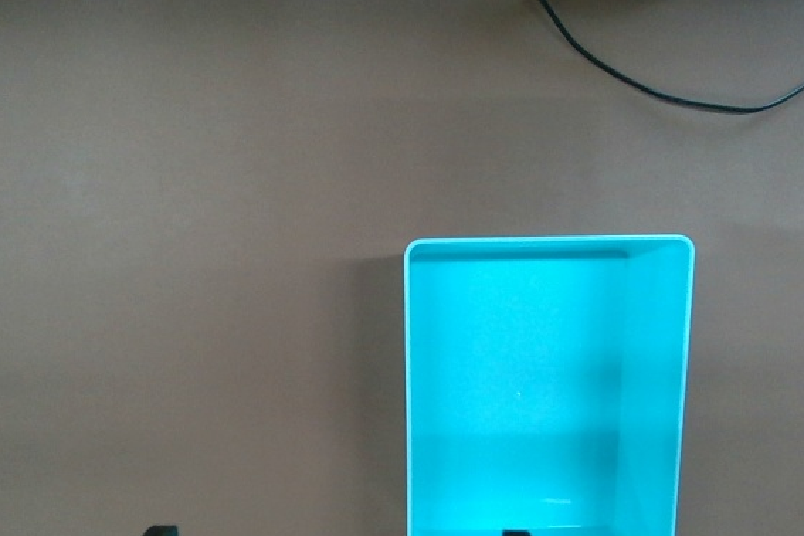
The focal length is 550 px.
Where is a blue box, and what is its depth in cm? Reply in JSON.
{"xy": [549, 342], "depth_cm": 56.2}
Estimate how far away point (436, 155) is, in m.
0.535
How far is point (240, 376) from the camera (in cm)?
56.8
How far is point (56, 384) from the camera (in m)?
0.568
